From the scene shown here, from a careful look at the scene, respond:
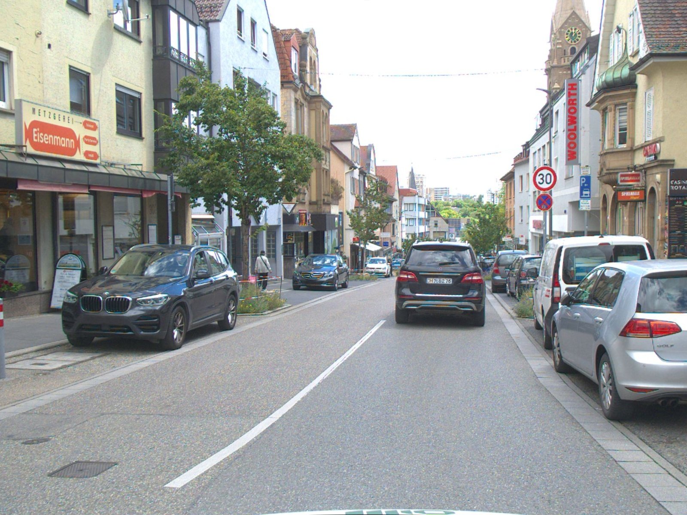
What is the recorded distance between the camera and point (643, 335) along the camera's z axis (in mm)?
6049

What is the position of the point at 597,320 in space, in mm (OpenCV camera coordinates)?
(2706, 641, 7321)

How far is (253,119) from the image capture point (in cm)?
1818

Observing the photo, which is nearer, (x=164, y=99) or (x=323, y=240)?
(x=164, y=99)

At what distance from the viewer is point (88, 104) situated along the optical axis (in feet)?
60.2

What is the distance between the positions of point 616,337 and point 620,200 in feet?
61.4

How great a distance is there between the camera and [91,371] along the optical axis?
9.48 metres

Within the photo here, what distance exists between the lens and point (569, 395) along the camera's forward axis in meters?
7.64

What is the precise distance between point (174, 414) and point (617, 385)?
4304mm

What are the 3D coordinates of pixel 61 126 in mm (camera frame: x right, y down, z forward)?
(-6081, -2693, 15114)

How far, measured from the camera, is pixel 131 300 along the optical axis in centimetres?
1101

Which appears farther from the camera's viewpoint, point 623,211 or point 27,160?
point 623,211

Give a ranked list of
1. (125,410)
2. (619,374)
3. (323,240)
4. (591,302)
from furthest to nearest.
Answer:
(323,240) > (591,302) > (125,410) > (619,374)

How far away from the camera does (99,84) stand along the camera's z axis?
1857cm

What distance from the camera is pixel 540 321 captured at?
14.2 metres

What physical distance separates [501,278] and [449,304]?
44.3ft

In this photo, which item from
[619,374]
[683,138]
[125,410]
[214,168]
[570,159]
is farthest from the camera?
[570,159]

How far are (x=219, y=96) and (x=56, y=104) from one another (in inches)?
192

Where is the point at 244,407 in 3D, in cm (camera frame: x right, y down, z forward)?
(-102, 147, 715)

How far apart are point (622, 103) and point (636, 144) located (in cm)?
157

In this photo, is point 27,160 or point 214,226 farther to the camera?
point 214,226

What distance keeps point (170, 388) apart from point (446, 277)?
23.3 ft

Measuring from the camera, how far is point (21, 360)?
405 inches
